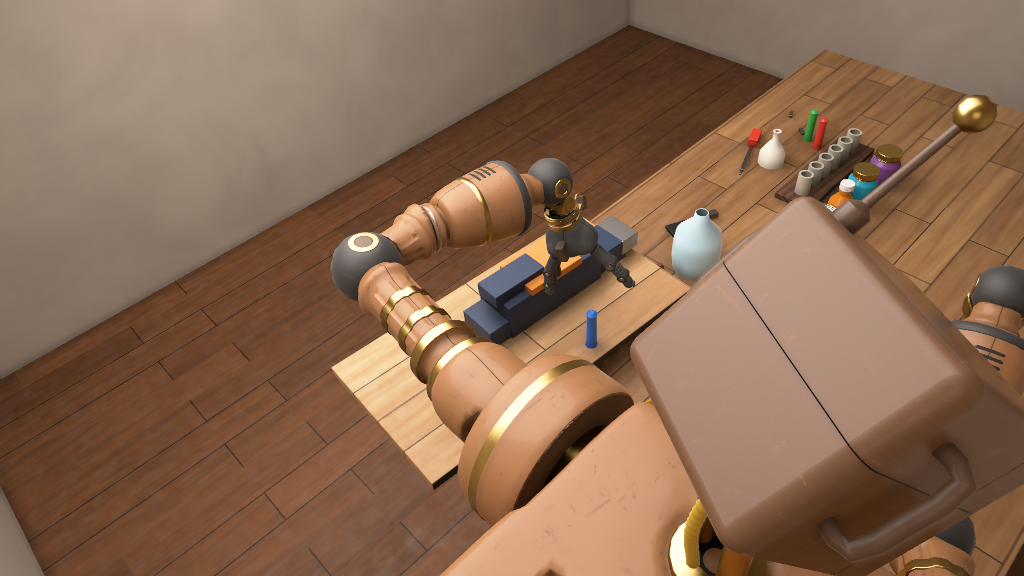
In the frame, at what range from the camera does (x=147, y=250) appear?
2.816m

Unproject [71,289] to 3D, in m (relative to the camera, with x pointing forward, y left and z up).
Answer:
(2.676, 1.658, -0.006)

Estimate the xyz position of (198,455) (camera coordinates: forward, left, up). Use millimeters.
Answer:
(2354, 1038, -554)

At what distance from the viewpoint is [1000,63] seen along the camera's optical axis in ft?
9.775

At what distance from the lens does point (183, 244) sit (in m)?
2.915

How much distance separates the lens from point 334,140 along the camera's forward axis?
3.196m

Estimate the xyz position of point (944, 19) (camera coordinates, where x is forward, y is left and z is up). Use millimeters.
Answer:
(3044, -1851, 1149)

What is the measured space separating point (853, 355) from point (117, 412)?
268.2 cm

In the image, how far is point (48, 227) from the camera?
251.1 cm

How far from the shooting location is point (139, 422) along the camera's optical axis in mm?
2466

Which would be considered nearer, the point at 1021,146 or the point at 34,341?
the point at 1021,146

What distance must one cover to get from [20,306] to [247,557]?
1.327 metres

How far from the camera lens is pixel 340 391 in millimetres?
2500

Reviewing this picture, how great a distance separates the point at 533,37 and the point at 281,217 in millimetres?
1642

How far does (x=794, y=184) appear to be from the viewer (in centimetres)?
187.2

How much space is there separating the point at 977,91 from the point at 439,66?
240.9 centimetres

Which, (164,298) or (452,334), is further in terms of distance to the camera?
(164,298)

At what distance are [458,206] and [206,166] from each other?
214.7cm

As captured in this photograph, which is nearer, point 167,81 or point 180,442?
point 180,442

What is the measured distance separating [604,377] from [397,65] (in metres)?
2.801

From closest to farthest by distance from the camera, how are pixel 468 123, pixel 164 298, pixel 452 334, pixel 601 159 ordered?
pixel 452 334 < pixel 164 298 < pixel 601 159 < pixel 468 123

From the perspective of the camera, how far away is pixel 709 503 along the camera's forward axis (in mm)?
392

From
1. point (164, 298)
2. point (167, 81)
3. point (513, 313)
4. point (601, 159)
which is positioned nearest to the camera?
point (513, 313)
